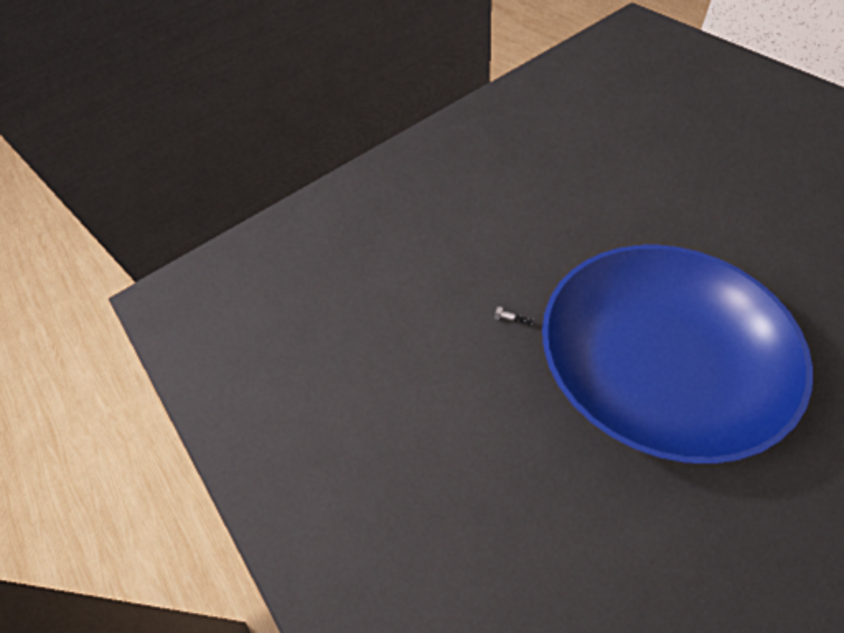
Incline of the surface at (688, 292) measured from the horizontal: 34 deg
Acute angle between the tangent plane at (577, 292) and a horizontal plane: 47 deg
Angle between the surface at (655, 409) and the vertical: 88 deg
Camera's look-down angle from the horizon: 56 deg
